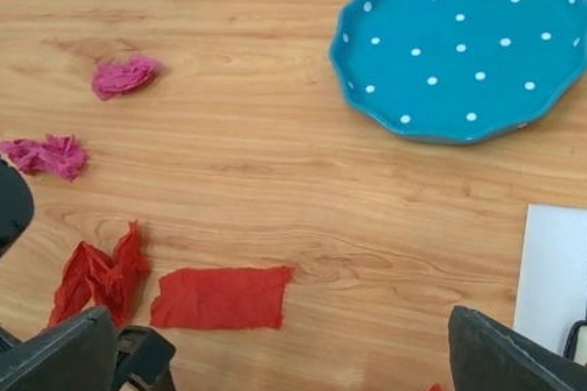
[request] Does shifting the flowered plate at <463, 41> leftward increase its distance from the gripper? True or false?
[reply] false
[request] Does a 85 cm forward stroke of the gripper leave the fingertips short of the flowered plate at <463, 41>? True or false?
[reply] false
